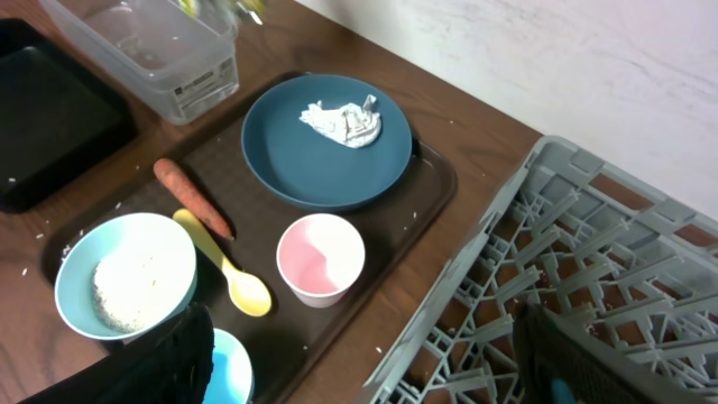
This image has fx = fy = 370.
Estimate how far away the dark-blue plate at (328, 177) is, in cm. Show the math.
Real size ≈ 20.0 cm
Opposite edges: (241, 142), (411, 142)
Size in pixels = 411 - 241 = 170 px
Distance from the camera = focal length · real size / size in pixels = 370 · 20.0 / 170 = 43.5 cm
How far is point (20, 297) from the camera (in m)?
0.356
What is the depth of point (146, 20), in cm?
57.9
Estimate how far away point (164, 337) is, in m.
0.076
